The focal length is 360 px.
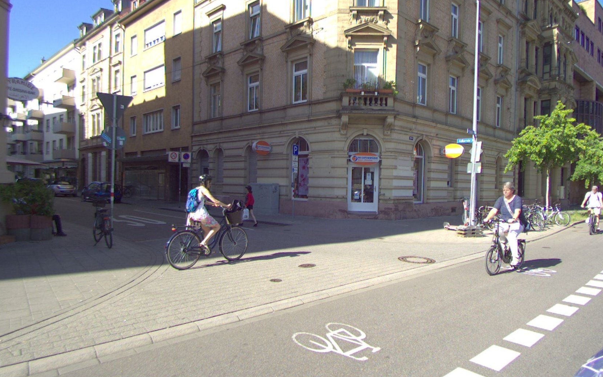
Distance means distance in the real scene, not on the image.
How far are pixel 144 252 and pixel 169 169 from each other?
18.8m

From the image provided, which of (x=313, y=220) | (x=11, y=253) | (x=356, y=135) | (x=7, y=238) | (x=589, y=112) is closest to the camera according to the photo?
(x=11, y=253)

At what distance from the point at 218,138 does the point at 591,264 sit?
18.7 metres

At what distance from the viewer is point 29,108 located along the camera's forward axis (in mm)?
52136

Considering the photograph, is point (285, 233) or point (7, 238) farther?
point (285, 233)

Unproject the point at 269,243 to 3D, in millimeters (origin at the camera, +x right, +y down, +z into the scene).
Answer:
(-835, 1391, 9608)

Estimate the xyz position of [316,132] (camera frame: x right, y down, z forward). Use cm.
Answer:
(72, -254, 1694)

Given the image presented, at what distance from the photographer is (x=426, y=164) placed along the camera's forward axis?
60.0 ft

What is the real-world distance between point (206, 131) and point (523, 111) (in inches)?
847

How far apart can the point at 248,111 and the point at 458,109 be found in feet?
38.1

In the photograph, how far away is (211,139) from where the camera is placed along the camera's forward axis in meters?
22.5

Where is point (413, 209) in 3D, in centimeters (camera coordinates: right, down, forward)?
(525, 95, 1695)

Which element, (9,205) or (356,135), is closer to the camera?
(9,205)

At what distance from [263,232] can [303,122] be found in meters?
7.25

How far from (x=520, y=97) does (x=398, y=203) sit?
49.7ft

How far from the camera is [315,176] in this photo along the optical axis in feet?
55.7

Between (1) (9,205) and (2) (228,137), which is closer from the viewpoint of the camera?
(1) (9,205)

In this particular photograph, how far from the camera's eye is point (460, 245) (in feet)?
31.8

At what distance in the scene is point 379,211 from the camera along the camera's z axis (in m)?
16.4

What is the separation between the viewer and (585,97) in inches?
1309

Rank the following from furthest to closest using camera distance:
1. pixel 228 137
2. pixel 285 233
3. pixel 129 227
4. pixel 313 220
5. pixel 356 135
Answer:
pixel 228 137, pixel 356 135, pixel 313 220, pixel 129 227, pixel 285 233

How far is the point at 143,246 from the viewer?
9101mm

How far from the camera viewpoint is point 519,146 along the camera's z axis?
65.6 feet
